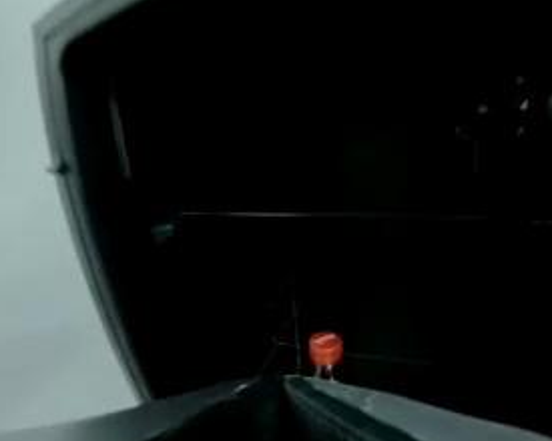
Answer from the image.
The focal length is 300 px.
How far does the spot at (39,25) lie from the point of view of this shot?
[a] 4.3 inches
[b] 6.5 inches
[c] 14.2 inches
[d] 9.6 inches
[b]

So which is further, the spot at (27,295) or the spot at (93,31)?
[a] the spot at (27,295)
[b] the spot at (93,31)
[a]

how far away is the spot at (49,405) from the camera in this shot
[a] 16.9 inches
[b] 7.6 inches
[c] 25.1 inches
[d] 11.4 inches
[a]

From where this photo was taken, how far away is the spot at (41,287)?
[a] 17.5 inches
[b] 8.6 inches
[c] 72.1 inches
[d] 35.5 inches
[a]

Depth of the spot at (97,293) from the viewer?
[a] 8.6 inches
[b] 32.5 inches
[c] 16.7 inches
[a]

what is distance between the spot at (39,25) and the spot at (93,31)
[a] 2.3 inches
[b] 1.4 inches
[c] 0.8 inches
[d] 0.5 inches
[a]

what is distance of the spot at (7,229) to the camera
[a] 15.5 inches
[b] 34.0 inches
[a]

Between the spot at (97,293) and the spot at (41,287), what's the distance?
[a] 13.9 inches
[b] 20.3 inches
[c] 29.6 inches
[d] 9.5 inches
[a]

